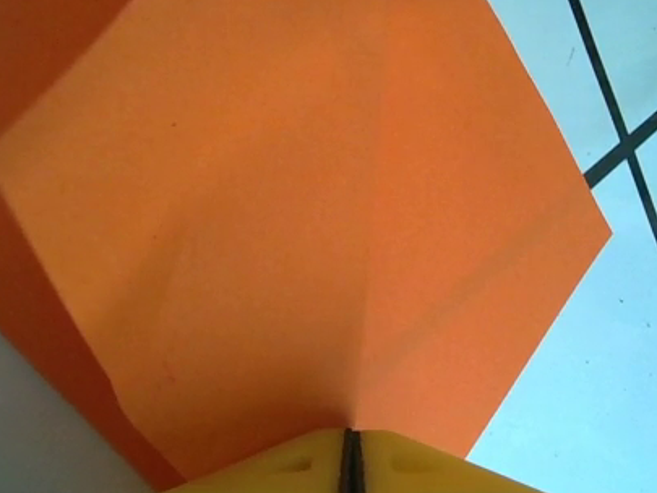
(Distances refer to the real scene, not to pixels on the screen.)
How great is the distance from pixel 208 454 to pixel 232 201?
35 millimetres

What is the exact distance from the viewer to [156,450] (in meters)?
0.084

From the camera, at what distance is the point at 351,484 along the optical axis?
0.077 metres

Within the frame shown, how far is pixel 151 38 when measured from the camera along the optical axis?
0.085m

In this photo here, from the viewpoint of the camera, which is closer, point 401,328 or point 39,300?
point 39,300

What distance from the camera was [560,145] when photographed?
13.0 cm

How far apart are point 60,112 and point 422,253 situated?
60mm

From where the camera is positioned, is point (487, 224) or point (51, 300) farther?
point (487, 224)

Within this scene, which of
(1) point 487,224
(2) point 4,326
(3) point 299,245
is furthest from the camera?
(1) point 487,224

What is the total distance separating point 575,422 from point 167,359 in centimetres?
8.6

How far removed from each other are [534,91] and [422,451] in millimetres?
78

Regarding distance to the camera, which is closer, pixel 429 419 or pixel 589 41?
pixel 429 419

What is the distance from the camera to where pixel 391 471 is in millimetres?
77

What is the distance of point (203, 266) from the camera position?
0.287 ft

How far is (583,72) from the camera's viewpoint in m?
0.135

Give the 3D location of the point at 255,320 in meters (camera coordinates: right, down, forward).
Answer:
(-0.010, 0.010, 0.091)

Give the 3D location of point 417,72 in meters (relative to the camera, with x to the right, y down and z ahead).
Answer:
(0.015, -0.030, 0.109)

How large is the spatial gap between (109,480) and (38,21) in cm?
5.7

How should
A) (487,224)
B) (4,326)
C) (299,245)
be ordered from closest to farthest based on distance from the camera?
1. (4,326)
2. (299,245)
3. (487,224)

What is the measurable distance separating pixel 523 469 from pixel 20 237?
96 millimetres

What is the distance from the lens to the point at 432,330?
0.359ft

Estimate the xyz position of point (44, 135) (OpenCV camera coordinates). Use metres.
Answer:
(-0.034, -0.013, 0.077)

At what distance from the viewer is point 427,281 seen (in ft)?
0.358
